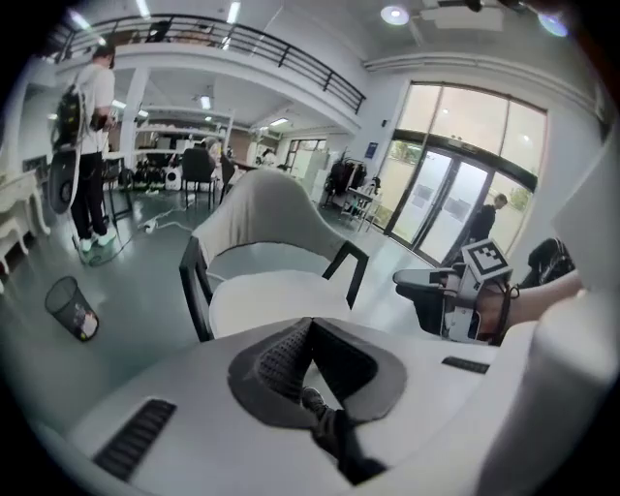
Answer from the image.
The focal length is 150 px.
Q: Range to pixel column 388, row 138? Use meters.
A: About 3.0 m from the camera.
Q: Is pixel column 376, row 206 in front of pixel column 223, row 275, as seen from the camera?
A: no
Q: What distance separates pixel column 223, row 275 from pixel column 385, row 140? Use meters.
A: I'd say 4.3 m.
